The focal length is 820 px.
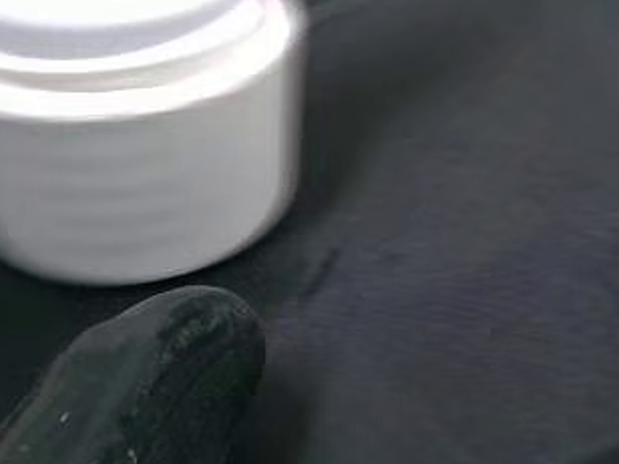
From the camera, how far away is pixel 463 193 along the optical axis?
131 millimetres

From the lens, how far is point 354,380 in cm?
11.5

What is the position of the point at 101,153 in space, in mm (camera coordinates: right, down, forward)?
(-25, -9, 103)

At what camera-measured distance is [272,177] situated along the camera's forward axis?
0.427ft

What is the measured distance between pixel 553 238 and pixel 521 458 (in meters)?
0.036

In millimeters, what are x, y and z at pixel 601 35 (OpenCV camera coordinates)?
(63, -43, 168)

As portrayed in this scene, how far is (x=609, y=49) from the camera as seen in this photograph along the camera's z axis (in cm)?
16.3

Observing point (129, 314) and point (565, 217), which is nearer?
point (129, 314)

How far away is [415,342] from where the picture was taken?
0.121 metres

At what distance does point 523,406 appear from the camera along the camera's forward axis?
11.3 cm

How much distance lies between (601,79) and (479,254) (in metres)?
0.052

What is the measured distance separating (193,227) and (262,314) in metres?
0.016

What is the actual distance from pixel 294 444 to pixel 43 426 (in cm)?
4.4

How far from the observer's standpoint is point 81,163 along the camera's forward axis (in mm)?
104

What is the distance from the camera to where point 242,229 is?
4.97 inches

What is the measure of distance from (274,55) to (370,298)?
40mm

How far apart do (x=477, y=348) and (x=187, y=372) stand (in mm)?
55

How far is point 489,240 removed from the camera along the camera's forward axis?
0.406ft

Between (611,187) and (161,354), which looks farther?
(611,187)

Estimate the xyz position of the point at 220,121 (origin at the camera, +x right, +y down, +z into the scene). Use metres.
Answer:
(-0.011, -0.014, 0.108)

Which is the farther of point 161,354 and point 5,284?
point 5,284
